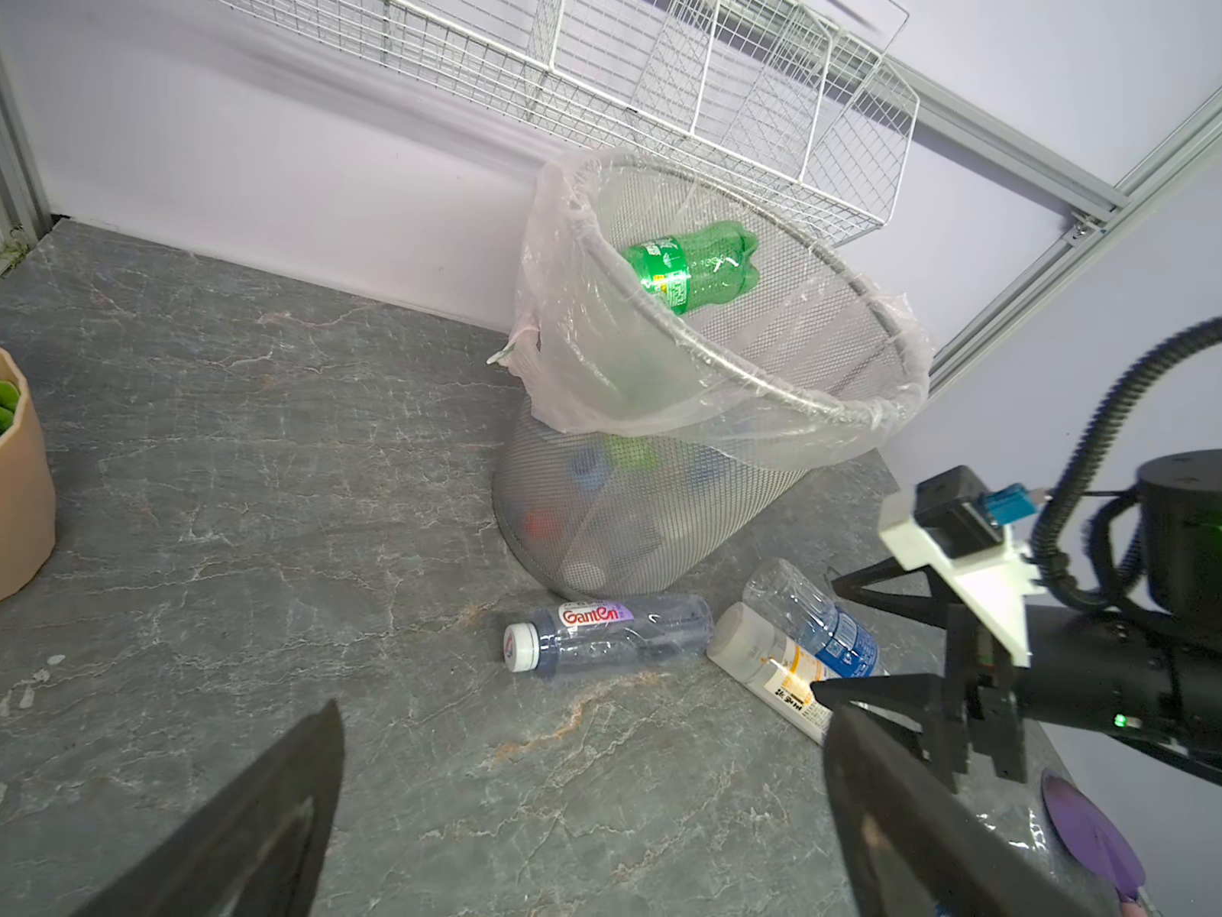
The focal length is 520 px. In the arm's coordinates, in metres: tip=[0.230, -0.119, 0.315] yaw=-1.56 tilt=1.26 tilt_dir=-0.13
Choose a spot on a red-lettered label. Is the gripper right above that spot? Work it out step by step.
Red-lettered label: pixel (578, 613)
Spot straight below the gripper: (361, 912)
Offset right in the image ≈ 0.115 m
Offset up in the image ≈ 0.166 m
Image right, in the arm's axes = (cos(yaw), sin(yaw)) = (cos(-1.56), sin(-1.56)) = (0.011, -1.000)
Image up, in the arm's axes = (-sin(yaw), cos(yaw)) = (1.000, 0.011)
Move = offset right · image right + offset up · image up = 0.115 · (0.011, -1.000) + 0.166 · (1.000, 0.011) = (0.167, -0.113) m
Target = tip + move = (0.230, -0.119) + (0.167, -0.113) = (0.397, -0.232) m
Distance to move = √(0.167² + (-0.113)²) = 0.202 m
Lined up (within 0.02 m)? 0.202 ≥ 0.02, so no
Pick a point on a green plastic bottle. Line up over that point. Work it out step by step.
Green plastic bottle: pixel (695, 269)
Spot straight below the gripper: (361, 912)
Offset right in the image ≈ 0.139 m
Offset up in the image ≈ 0.359 m
Image right, in the arm's axes = (cos(yaw), sin(yaw)) = (cos(-1.56), sin(-1.56)) = (0.011, -1.000)
Image up, in the arm's axes = (-sin(yaw), cos(yaw)) = (1.000, 0.011)
Move = offset right · image right + offset up · image up = 0.139 · (0.011, -1.000) + 0.359 · (1.000, 0.011) = (0.361, -0.135) m
Target = tip + move = (0.230, -0.119) + (0.361, -0.135) = (0.591, -0.254) m
Distance to move = √(0.361² + (-0.135)²) = 0.385 m
Lined up before the move (within 0.02 m)? 0.385 ≥ 0.02, so no
